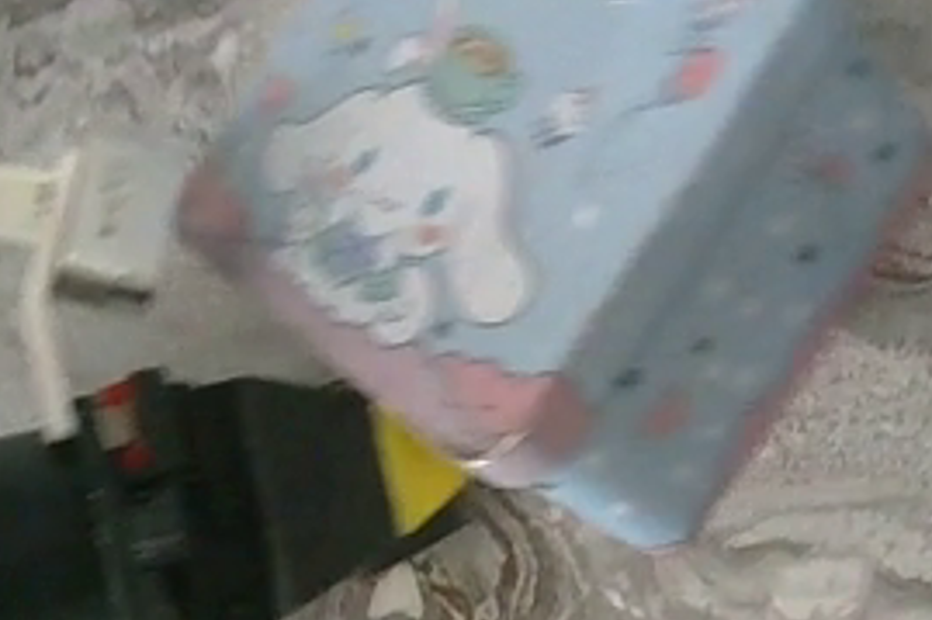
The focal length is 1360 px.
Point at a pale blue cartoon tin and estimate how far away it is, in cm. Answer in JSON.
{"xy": [566, 164], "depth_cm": 27.7}
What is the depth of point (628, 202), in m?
0.265
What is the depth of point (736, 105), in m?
0.260
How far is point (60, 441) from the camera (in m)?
0.319
